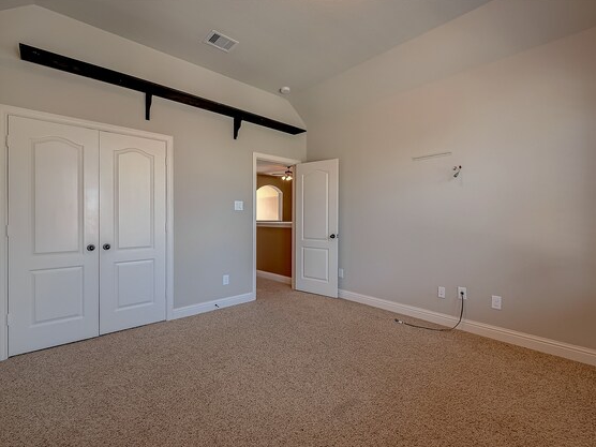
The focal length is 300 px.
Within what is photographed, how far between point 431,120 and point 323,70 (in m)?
1.43

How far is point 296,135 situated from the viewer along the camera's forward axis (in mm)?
4763

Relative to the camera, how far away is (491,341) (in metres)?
2.81

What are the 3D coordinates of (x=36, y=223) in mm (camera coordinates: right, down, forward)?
(-2273, -1, 2661)

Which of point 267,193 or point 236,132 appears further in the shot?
point 267,193

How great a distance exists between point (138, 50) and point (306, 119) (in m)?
2.36

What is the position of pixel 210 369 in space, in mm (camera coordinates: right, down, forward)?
(-677, 1138, 2336)

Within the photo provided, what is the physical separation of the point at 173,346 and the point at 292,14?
10.4ft

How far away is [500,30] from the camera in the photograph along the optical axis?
2.54 metres

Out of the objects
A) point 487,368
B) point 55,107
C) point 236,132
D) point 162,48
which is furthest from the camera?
point 236,132

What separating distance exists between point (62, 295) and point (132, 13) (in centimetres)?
262

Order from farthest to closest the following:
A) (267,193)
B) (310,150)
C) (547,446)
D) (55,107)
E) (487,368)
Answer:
(267,193) > (310,150) > (55,107) > (487,368) > (547,446)

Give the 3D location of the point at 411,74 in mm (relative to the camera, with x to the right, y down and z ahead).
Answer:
(1286, -1687, 3290)

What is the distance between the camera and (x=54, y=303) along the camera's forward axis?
2.76m

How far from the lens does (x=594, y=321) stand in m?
2.34

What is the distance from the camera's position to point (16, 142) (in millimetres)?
2546

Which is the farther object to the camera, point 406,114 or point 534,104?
point 406,114

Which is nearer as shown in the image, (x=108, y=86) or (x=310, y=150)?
(x=108, y=86)

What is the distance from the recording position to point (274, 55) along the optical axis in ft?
10.8

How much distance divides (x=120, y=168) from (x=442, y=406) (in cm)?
343

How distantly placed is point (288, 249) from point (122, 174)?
310 cm

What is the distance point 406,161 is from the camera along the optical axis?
3.54m

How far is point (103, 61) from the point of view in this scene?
2.93 m
